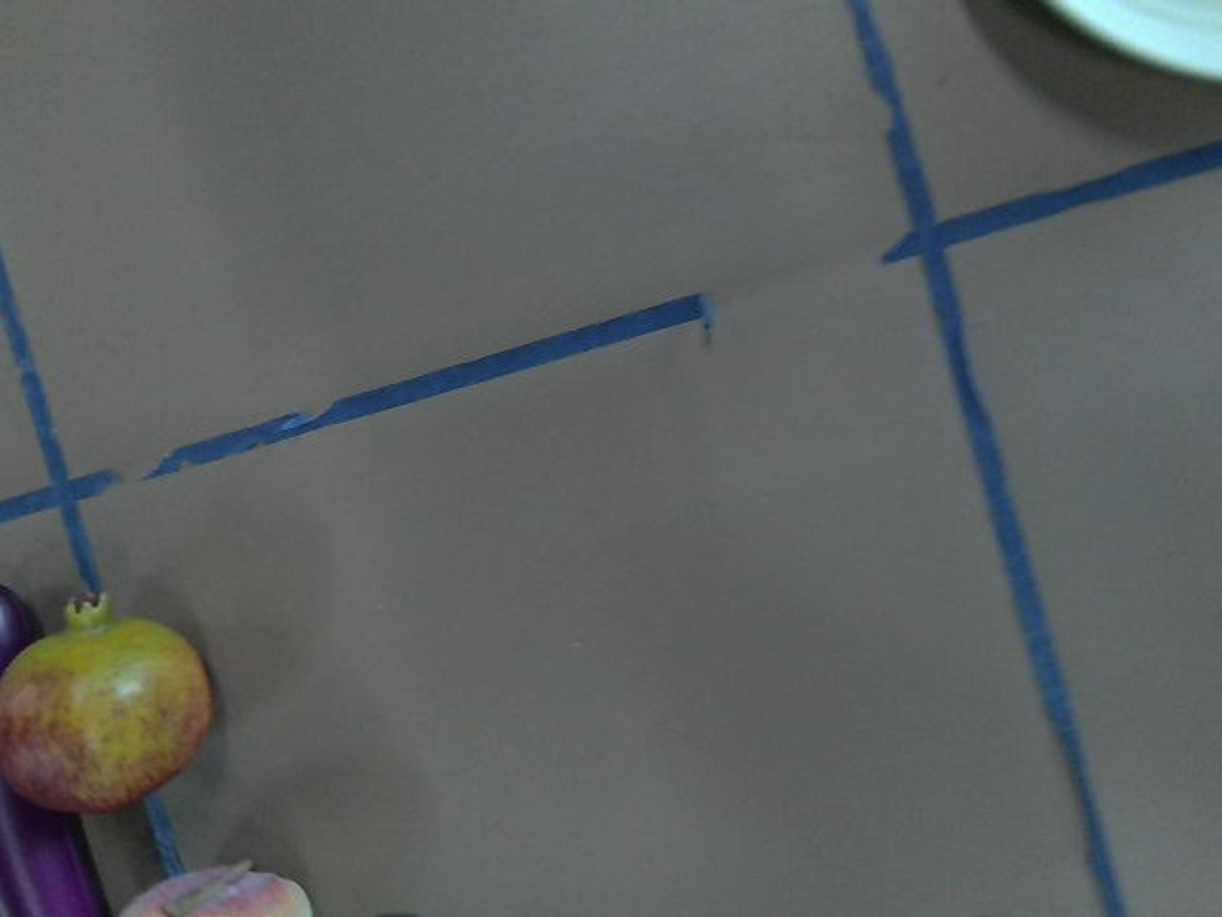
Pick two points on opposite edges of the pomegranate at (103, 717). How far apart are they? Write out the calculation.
Physical size ≈ 7.7 cm
Opposite edges: (29, 646), (168, 780)
Size in the image = √((168 - 29)² + (780 - 646)²) = 193 px
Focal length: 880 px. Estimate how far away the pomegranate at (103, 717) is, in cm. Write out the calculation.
Depth = focal length × physical size / size in the image = 880 × 7.7 / 193 = 35.1 cm
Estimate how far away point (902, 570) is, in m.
0.357
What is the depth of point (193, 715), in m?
0.375
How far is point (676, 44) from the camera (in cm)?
35.8
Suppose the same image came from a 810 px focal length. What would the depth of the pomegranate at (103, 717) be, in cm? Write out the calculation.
Depth = focal length × physical size / size in the image = 810 × 7.7 / 193 = 32.3 cm
